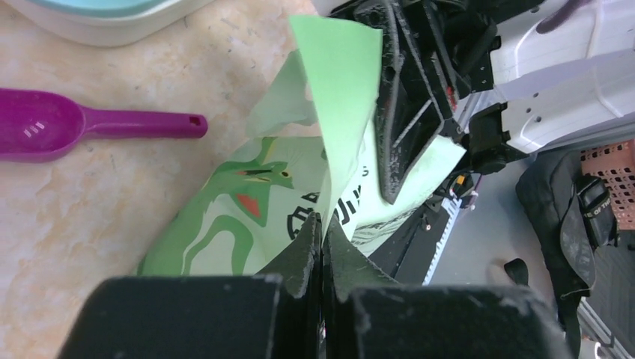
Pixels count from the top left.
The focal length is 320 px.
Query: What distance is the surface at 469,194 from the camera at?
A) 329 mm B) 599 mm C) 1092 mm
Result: B
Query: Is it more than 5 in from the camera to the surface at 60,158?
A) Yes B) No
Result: A
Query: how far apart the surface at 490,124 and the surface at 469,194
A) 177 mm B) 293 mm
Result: A
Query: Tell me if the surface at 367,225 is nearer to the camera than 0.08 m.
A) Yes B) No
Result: B
